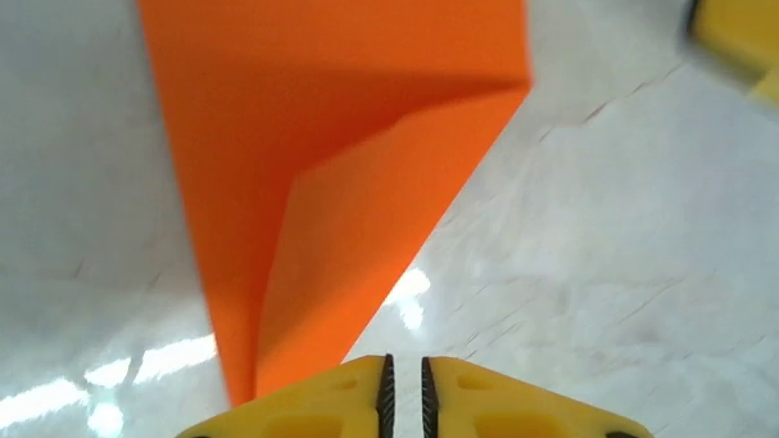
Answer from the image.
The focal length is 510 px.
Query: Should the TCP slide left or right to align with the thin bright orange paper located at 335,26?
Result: Left.
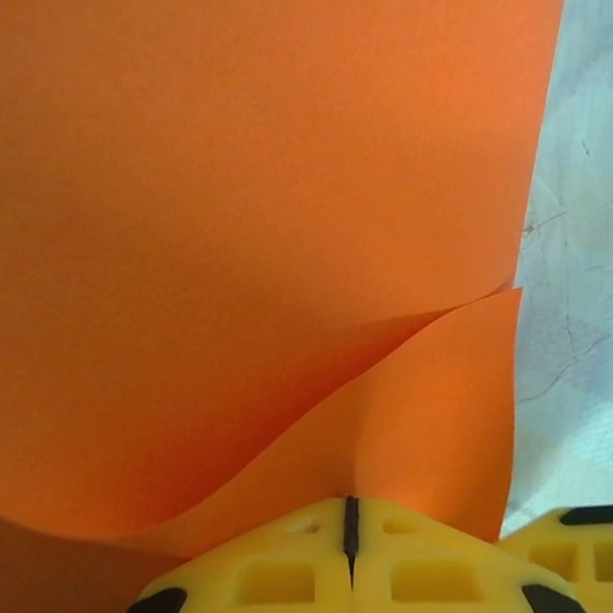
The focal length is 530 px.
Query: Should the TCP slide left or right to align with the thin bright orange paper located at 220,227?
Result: Left.
